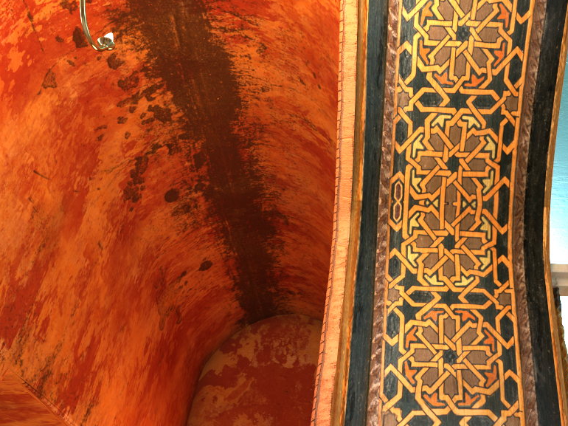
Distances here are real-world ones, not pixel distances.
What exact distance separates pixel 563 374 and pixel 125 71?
12.5 feet

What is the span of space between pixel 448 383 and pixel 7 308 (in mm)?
2745

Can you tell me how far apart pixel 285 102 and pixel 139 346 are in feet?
8.61

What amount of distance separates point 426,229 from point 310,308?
189 inches

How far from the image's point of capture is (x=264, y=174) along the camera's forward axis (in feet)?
20.8

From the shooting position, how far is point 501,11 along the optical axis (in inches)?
127

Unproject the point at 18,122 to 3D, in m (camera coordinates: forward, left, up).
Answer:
(4.29, 1.57, 0.53)

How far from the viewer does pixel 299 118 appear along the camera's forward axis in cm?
552

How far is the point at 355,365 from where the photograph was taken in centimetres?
307

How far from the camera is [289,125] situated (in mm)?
5672

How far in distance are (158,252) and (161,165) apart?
96 cm

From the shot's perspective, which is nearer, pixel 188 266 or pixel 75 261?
pixel 75 261

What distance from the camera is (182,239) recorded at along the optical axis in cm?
656

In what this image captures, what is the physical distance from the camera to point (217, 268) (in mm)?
7213

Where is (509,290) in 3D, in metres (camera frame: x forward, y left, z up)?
(3.23, -1.21, -0.41)

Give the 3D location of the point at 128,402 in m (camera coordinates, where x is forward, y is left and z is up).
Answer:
(5.97, 1.34, -1.71)

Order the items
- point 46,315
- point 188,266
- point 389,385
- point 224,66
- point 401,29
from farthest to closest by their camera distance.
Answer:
1. point 188,266
2. point 224,66
3. point 46,315
4. point 401,29
5. point 389,385

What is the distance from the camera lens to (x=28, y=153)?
14.4ft

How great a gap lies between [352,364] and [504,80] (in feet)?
5.64

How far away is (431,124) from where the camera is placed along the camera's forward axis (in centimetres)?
346

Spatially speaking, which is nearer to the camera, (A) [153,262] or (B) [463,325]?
(B) [463,325]

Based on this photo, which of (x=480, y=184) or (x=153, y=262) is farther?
(x=153, y=262)

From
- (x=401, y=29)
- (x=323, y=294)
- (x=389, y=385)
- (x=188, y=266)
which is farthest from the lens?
(x=323, y=294)
